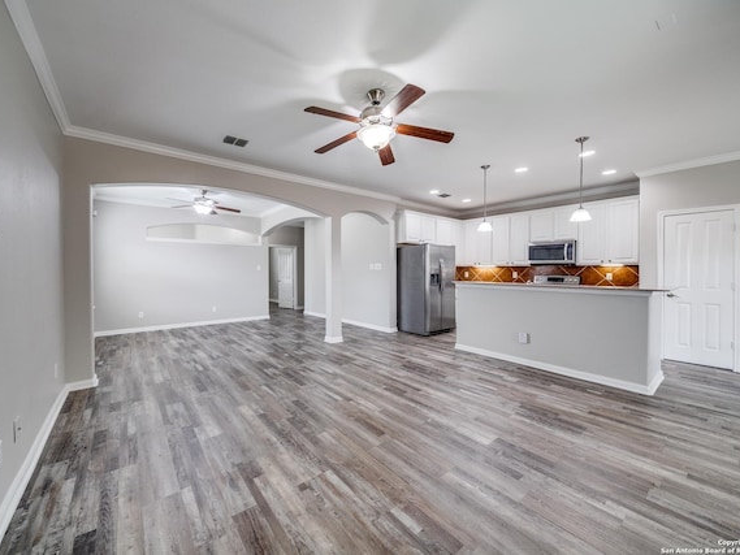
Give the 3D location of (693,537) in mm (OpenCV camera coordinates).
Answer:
(1589, 1283, 1559)

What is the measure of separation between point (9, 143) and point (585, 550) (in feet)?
12.3

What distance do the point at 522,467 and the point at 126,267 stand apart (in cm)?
730

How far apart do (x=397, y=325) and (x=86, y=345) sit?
199 inches

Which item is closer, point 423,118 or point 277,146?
point 423,118

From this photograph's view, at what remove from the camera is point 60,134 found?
2.89 m

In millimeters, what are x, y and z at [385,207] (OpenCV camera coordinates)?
(290, -1441, 6142)

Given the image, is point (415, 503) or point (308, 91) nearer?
point (415, 503)

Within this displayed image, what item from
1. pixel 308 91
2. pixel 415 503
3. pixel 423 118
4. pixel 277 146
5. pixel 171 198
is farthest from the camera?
pixel 171 198

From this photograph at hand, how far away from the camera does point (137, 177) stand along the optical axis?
3.44 metres

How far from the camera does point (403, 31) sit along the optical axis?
6.36 feet

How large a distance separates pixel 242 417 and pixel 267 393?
1.74 feet

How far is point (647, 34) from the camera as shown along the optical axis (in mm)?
2030

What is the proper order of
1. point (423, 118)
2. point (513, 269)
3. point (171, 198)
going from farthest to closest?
point (513, 269), point (171, 198), point (423, 118)

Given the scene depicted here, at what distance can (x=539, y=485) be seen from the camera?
1.89 meters

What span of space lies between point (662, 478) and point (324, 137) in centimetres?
402

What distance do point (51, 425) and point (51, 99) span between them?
9.14 ft

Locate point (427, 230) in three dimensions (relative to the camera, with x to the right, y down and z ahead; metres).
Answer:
(1.24, -1.05, 6.73)

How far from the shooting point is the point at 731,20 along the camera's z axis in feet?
6.37

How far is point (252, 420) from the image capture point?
2.59 meters

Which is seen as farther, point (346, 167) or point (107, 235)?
point (107, 235)

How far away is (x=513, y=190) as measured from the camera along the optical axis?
5913mm

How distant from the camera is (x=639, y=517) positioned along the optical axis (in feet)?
5.46
